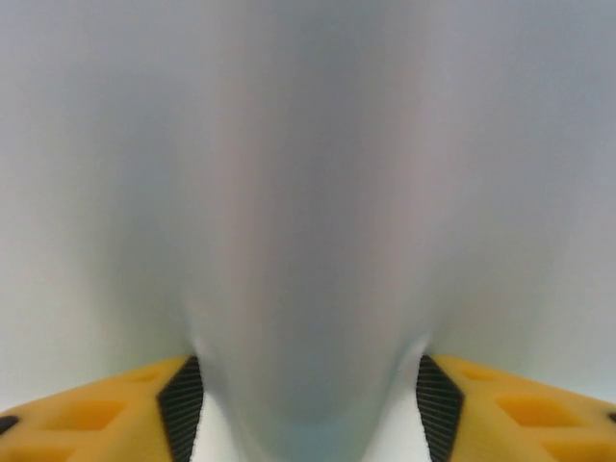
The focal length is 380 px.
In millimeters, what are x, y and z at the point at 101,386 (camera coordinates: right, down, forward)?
(-39, 30, 73)

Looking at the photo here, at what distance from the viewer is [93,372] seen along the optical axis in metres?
0.092

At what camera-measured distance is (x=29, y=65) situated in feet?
0.199

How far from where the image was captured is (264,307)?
83 millimetres

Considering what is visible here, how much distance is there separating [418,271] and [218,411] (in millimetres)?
63

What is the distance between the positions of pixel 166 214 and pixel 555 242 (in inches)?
3.04

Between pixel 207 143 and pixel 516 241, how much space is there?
0.062m

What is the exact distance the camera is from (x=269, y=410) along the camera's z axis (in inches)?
3.87

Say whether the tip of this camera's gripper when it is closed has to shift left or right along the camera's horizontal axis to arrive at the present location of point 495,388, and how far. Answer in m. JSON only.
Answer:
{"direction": "right", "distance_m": 0.034}

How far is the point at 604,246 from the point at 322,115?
2.47 inches

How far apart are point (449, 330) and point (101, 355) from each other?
0.269ft

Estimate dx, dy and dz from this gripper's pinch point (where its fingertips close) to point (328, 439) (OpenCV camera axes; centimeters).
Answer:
(0.5, 2.2, 1.1)

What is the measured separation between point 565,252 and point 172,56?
0.083 m

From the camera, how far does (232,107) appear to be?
0.209 ft

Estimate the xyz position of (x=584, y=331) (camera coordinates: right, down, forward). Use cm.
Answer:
(6.4, 2.3, 8.6)

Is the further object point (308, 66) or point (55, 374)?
point (55, 374)

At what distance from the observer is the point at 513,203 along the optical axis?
71 mm

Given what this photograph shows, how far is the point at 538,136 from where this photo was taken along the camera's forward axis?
2.58 inches

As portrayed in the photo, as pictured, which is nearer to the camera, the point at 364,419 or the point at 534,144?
the point at 534,144

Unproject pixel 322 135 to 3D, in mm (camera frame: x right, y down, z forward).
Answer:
(3, -17, 66)

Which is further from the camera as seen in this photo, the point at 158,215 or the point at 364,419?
the point at 364,419

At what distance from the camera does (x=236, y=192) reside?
0.071 m

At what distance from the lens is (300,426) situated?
0.332 ft

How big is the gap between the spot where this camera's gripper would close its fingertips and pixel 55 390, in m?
0.065

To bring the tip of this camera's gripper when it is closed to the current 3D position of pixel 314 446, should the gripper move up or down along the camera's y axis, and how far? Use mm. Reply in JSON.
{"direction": "down", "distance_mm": 25}
